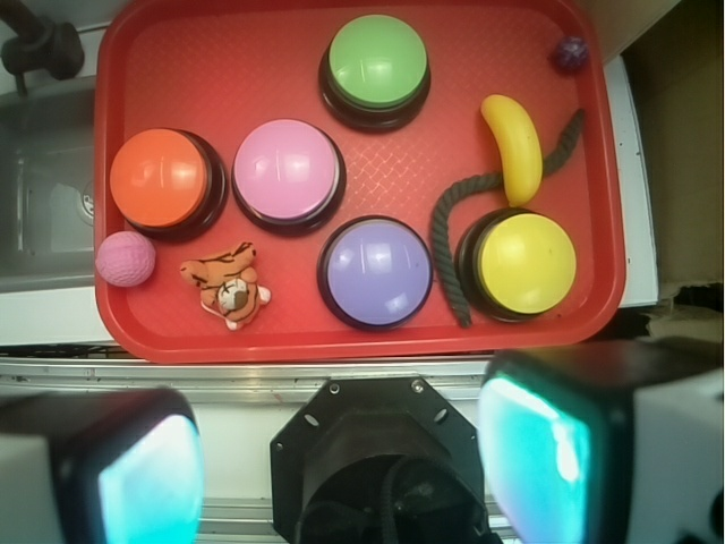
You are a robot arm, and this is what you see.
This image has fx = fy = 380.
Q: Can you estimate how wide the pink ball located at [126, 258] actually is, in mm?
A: roughly 41 mm
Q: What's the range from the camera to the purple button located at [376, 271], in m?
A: roughly 0.26 m
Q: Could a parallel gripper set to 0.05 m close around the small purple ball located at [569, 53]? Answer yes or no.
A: yes
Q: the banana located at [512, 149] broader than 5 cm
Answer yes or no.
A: no
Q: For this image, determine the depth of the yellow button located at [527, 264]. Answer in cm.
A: roughly 26 cm
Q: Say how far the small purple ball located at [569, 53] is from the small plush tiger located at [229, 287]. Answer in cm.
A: roughly 32 cm
